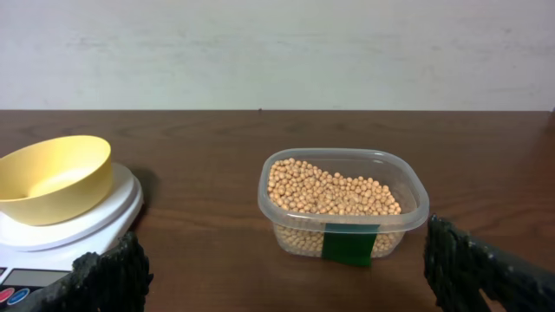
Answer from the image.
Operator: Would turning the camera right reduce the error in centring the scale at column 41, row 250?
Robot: No.
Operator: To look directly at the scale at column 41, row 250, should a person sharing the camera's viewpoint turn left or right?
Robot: Left.
